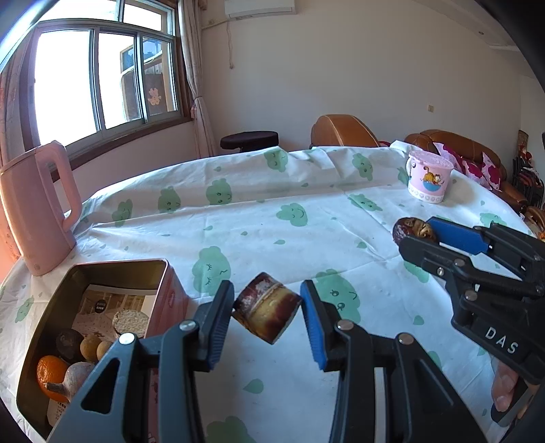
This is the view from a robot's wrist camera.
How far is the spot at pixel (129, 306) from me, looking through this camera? ~0.17 m.
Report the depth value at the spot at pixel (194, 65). ~1.51 m.
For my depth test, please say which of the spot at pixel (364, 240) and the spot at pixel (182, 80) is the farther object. The spot at pixel (182, 80).
